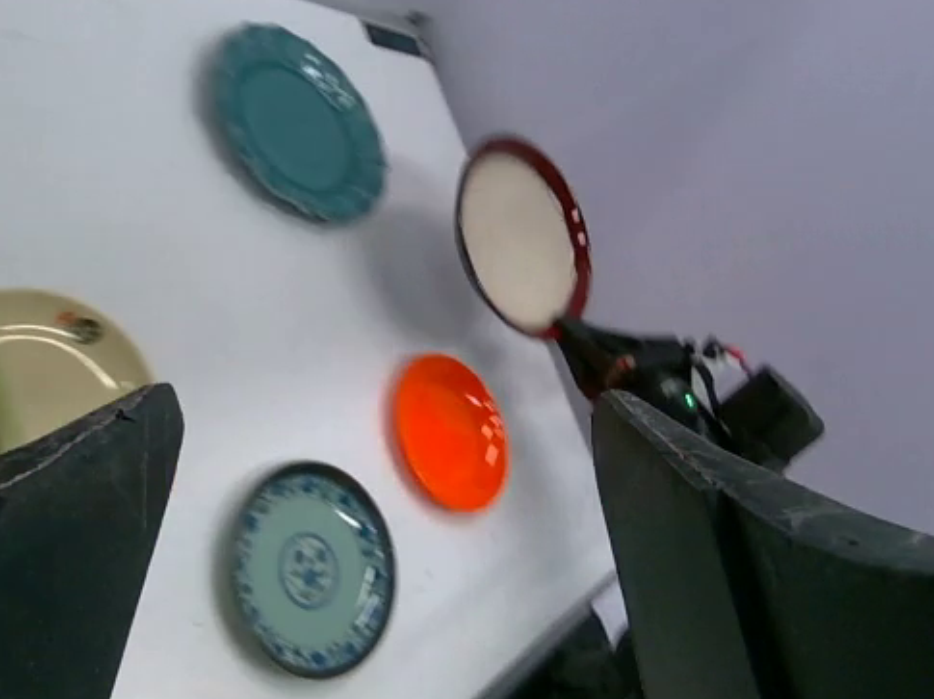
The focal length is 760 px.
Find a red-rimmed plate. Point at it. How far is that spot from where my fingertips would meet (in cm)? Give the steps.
Where the fingertips would meet: at (381, 404), depth ≈ 14.9 cm
Red-rimmed plate: at (524, 243), depth ≈ 75.9 cm
Forward = object depth − fingertip depth = 75.9 − 14.9 = 61.0 cm
Right of the fingertips ≈ 12.1 cm
Down from the fingertips ≈ -9.3 cm
Distance = √(forward² + right² + down²) = √(61.0² + 12.1² + (-9.3)²) = 62.9 cm
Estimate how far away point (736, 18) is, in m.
0.799
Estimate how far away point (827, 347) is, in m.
0.785
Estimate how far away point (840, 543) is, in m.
0.072
